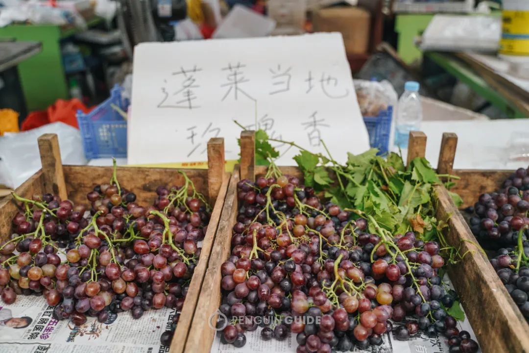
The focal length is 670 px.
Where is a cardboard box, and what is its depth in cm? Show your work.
Position in the image: (346, 26)
Endpoints: (316, 11), (369, 38)
Size in the image = √((369 − 316)² + (38 − 11)²) = 59 px
Real size ≈ 26.5 cm
Depth = focal length × real size ÷ size in the image = 670 × 26.5 ÷ 59 = 300.9 cm
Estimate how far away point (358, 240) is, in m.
1.19
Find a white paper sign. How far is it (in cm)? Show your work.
Position in the image: (244, 97)
Endpoints: (132, 101), (354, 92)
Size in the image = √((354 − 132)² + (101 − 92)²) = 222 px
Real size ≈ 51.3 cm
Depth = focal length × real size ÷ size in the image = 670 × 51.3 ÷ 222 = 154.8 cm
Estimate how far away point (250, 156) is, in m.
1.32
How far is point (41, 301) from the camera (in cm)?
118.5
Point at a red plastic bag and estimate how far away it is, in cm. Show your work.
Position in the image: (55, 114)
Endpoints: (21, 124), (90, 108)
Size in the image = √((90 − 21)² + (124 − 108)²) = 71 px
Real size ≈ 19.6 cm
Depth = focal length × real size ÷ size in the image = 670 × 19.6 ÷ 71 = 185.0 cm
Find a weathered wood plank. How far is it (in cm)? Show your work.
Position in the image: (130, 180)
Endpoints: (65, 180), (206, 179)
Size in the image = √((206 − 65)² + (180 − 179)²) = 141 px
Real size ≈ 29.1 cm
Depth = focal length × real size ÷ size in the image = 670 × 29.1 ÷ 141 = 138.3 cm
